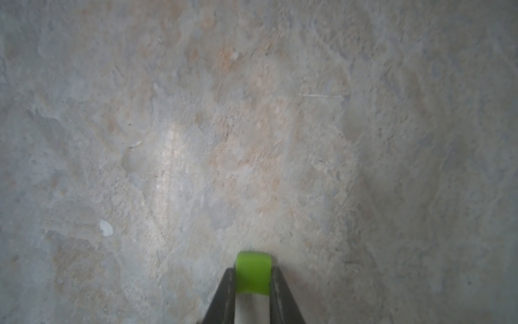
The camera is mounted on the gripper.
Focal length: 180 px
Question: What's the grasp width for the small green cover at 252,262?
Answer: Approximately 17 millimetres.

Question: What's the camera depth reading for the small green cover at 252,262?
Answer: Approximately 89 millimetres.

